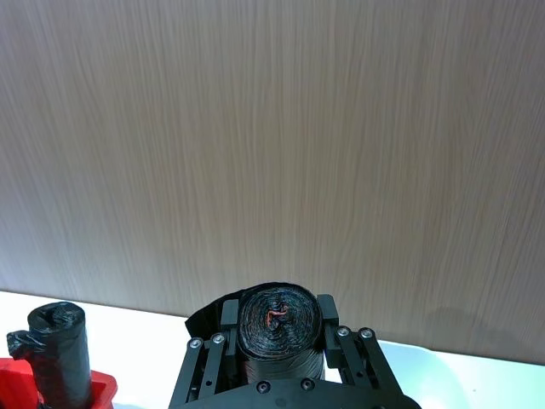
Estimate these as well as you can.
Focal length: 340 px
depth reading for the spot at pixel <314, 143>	13.8 inches
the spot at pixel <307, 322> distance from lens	5.5 inches
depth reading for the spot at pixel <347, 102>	12.9 inches
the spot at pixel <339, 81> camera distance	12.6 inches
